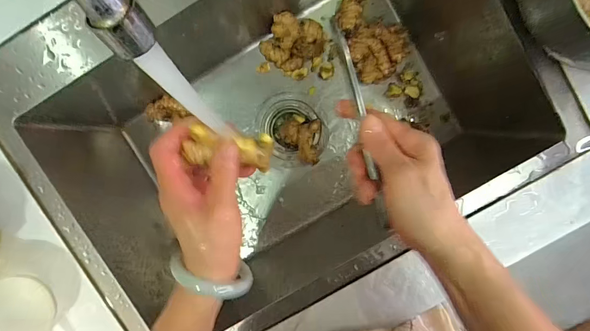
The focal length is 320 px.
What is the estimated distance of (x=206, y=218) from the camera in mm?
236

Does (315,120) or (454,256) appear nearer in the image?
(454,256)

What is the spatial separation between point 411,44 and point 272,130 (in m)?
0.287

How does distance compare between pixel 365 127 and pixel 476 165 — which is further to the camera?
pixel 476 165

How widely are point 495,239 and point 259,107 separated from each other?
1.368ft

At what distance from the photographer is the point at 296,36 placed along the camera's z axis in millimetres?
526

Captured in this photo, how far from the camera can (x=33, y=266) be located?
0.403m

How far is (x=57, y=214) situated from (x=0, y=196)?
74 mm

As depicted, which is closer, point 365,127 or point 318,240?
point 365,127

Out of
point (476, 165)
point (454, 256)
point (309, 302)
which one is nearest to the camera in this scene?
point (454, 256)

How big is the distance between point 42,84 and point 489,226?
0.573 metres

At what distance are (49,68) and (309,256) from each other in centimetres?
48.3

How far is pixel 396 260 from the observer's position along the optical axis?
0.383 m

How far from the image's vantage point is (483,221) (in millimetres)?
412

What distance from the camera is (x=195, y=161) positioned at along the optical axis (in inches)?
10.23

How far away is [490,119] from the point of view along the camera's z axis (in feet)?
1.645

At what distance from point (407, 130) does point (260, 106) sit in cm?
37.1

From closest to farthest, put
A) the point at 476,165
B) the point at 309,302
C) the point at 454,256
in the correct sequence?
the point at 454,256 < the point at 309,302 < the point at 476,165

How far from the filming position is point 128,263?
426mm

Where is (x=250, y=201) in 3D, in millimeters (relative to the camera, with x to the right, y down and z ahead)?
(-84, 67, 593)

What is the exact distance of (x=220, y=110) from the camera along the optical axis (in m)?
0.578

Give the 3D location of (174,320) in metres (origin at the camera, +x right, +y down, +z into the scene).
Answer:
(-0.099, 0.127, 0.259)

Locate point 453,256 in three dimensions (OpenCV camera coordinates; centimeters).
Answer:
(11.5, 6.6, 22.9)
